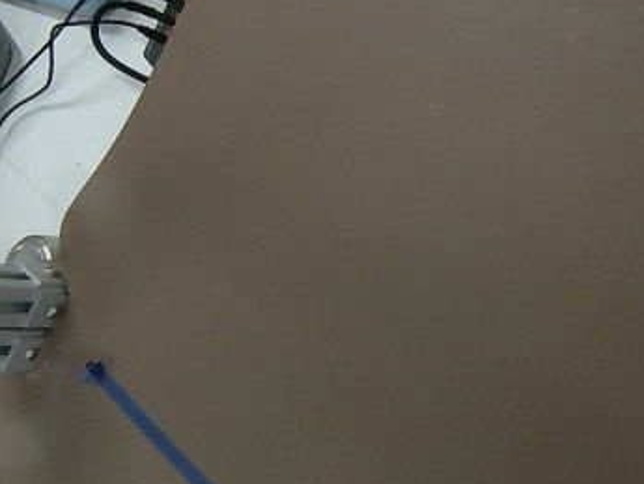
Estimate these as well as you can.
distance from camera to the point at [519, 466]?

~411 mm

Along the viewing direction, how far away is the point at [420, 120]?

~455 mm

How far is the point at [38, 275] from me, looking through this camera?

~571 mm

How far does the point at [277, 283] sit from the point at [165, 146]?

~124 mm

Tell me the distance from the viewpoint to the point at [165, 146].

~553 mm

